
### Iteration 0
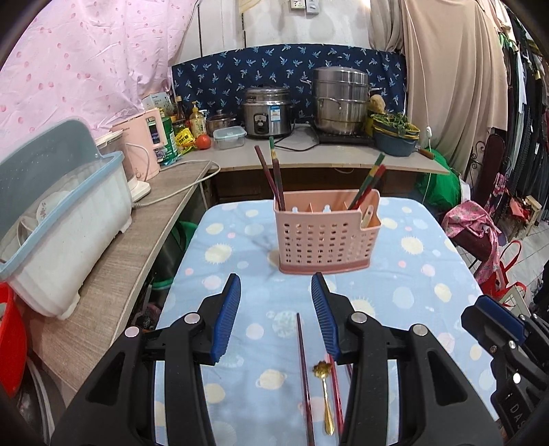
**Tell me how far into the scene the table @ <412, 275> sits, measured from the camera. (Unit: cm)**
36.0 cm


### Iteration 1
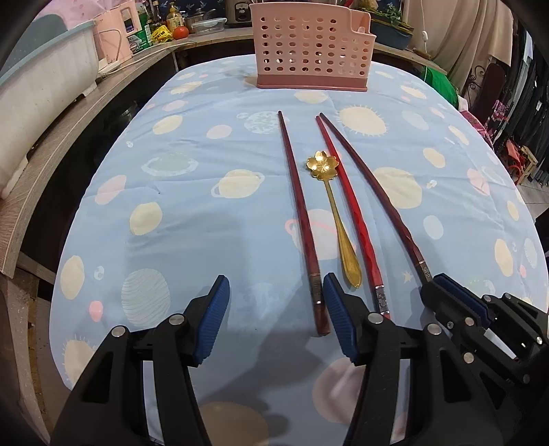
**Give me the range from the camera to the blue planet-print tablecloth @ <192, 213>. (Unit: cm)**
16.3 cm


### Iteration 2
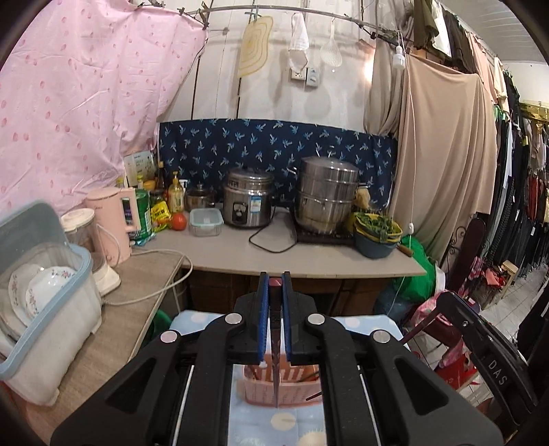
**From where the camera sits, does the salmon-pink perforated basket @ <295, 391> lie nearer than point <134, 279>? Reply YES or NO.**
YES


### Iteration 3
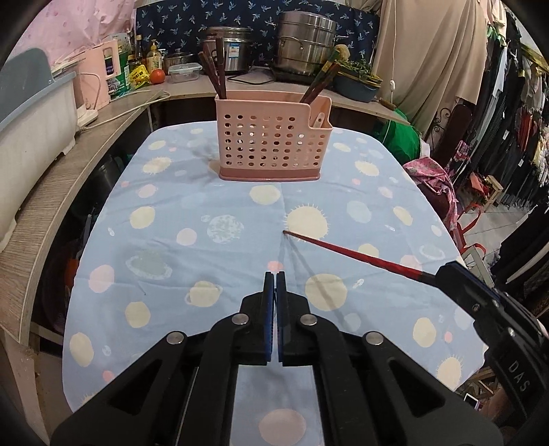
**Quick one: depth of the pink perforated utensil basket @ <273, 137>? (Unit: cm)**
30.5 cm

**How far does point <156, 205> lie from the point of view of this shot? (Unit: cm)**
30.3 cm

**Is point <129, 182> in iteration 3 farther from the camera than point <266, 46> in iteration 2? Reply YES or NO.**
NO

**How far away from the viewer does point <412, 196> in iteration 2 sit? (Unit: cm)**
105.0 cm

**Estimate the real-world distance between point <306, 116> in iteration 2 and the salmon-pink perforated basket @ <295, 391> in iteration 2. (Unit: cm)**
130.1 cm

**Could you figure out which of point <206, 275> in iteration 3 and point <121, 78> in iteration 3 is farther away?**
point <121, 78> in iteration 3

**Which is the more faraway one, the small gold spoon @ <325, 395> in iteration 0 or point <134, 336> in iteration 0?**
the small gold spoon @ <325, 395> in iteration 0

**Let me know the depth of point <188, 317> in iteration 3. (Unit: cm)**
20.5 cm

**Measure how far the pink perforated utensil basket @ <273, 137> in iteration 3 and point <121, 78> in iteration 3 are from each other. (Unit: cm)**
77.8 cm

